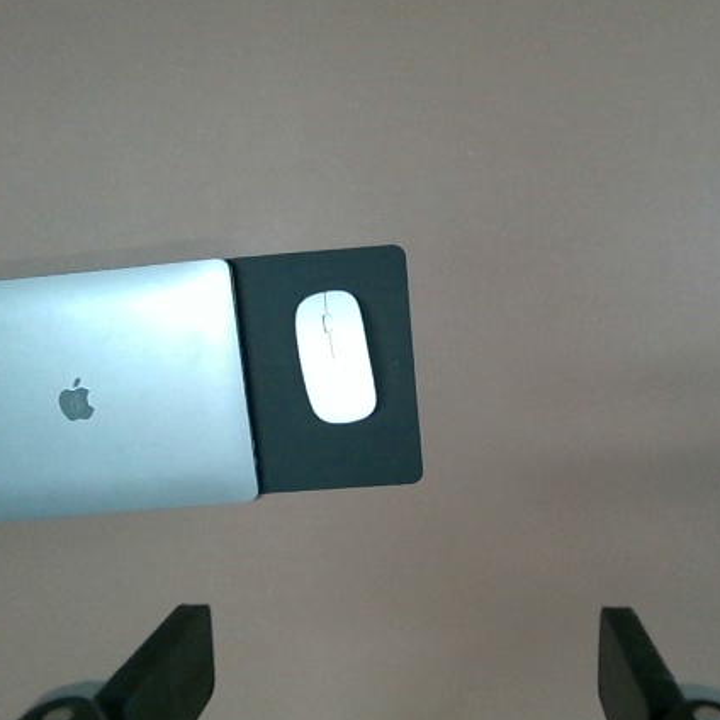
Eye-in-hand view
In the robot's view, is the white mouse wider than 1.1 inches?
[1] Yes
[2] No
[1] Yes
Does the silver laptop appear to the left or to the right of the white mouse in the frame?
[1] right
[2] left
[2] left
